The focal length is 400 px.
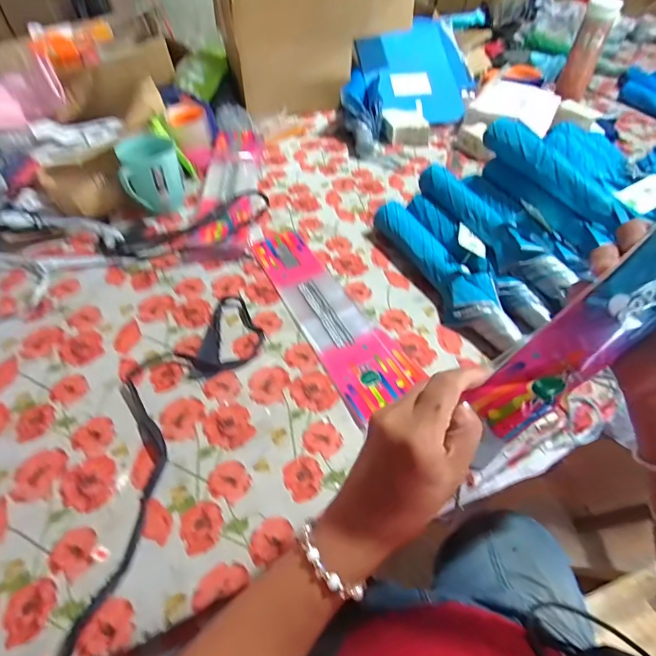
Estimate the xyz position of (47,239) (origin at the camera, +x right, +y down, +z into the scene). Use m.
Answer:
(-0.411, -0.130, 0.592)

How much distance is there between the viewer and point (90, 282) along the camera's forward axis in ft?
1.810

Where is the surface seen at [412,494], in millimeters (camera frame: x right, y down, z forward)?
(50, 98, 234)

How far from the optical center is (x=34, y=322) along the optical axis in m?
0.505

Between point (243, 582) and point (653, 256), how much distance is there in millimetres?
372

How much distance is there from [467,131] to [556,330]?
0.693 meters

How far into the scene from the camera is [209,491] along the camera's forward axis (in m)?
0.373

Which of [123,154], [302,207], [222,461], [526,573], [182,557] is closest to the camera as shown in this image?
[182,557]

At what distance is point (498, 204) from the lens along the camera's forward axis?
57.1 centimetres

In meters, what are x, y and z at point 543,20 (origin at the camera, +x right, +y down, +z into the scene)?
(0.755, -1.080, 1.372)

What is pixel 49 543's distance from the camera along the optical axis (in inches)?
13.49

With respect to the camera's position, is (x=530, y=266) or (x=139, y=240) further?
(x=139, y=240)

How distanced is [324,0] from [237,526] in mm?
913

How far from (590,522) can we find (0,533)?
3.954 ft

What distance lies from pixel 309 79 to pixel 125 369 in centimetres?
74.4

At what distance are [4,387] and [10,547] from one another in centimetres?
17.9

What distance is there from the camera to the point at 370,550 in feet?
0.819

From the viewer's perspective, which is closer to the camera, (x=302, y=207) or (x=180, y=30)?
(x=302, y=207)

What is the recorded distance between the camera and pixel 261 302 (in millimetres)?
532

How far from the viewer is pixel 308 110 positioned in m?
0.912

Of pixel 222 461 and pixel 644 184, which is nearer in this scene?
pixel 222 461

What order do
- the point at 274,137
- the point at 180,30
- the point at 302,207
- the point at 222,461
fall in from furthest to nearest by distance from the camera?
the point at 180,30
the point at 274,137
the point at 302,207
the point at 222,461

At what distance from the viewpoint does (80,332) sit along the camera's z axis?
0.495m
